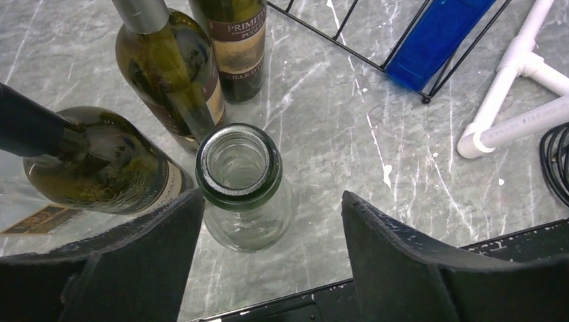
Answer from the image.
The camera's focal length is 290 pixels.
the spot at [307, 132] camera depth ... 424 mm
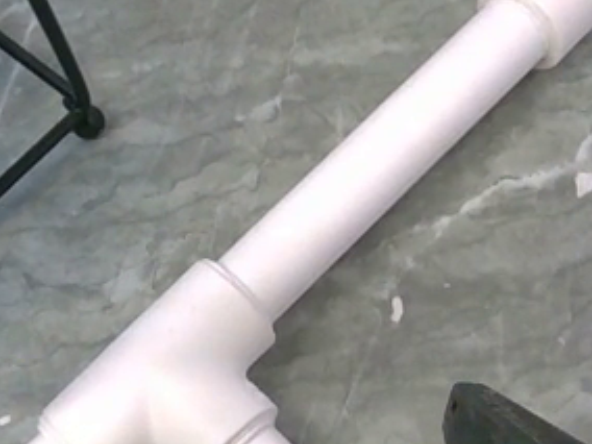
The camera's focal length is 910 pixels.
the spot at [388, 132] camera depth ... 284 mm
